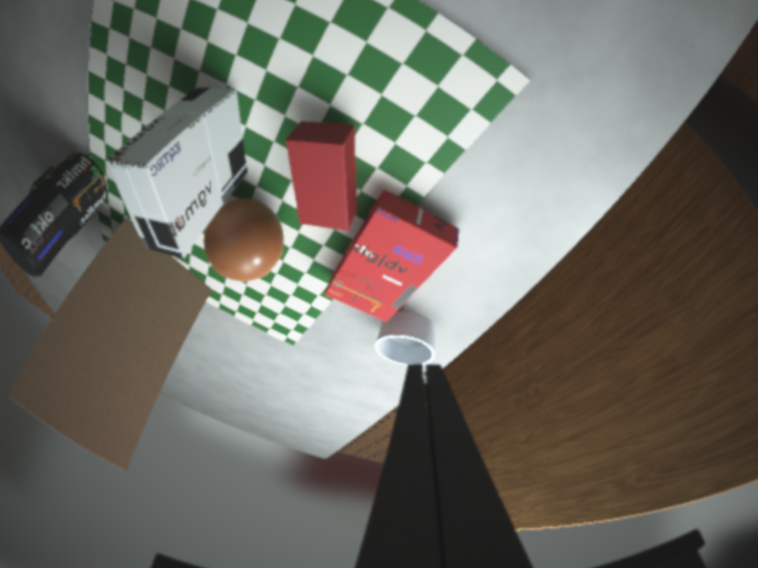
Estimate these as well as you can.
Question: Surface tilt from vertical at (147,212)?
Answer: approx. 90 deg

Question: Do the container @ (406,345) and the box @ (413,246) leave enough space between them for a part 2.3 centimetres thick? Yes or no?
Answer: no

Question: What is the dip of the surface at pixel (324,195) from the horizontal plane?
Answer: approx. 0 deg

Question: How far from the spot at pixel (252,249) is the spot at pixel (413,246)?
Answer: approx. 11.4 centimetres

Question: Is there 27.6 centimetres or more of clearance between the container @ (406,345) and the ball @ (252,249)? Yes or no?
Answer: no

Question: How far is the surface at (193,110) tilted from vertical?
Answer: approx. 0 deg

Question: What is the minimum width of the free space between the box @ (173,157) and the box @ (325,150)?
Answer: approx. 4.7 centimetres

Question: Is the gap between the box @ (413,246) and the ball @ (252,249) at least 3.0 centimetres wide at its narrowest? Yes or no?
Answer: yes

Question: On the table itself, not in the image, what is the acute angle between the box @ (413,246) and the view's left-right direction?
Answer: approx. 66 deg

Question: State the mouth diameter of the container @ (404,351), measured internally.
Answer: approx. 5.6 centimetres

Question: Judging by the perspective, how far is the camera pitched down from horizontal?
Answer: approx. 38 deg

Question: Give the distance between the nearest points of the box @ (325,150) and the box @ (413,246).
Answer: approx. 0.9 centimetres

